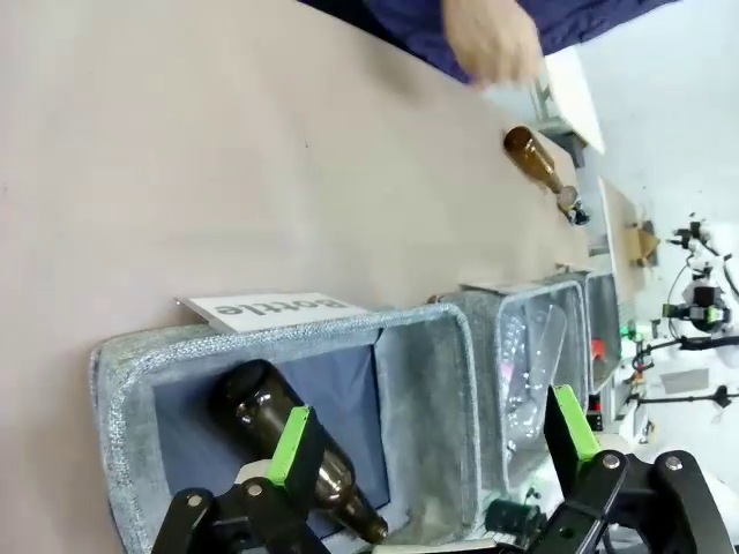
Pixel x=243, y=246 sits 298 millimetres from the camera.
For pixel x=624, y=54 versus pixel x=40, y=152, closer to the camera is pixel x=40, y=152.
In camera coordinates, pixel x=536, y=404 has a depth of 617 millimetres.
